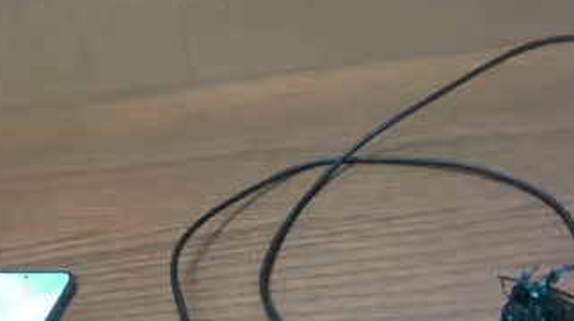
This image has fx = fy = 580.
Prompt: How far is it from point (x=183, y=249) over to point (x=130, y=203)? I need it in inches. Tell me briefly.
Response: Roughly 3.4 inches.

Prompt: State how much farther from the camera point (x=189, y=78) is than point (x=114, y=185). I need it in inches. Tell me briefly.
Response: About 6.1 inches.

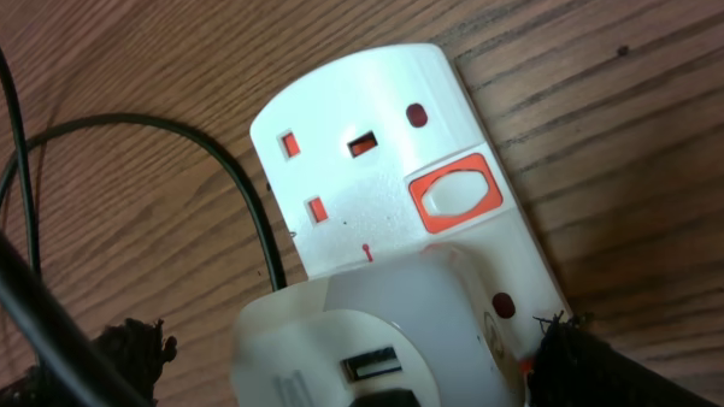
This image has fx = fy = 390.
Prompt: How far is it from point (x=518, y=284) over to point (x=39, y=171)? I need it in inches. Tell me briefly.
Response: Roughly 10.3 inches.

